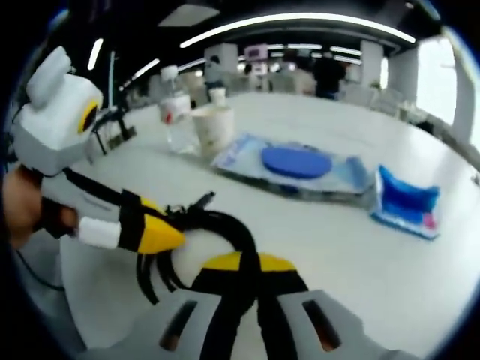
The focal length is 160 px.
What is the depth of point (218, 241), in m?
0.141
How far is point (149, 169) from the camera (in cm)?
26.4
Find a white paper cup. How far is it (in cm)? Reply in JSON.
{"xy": [214, 120], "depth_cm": 21.3}
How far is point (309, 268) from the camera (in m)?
0.111
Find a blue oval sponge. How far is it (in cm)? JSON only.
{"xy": [292, 163], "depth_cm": 21.1}
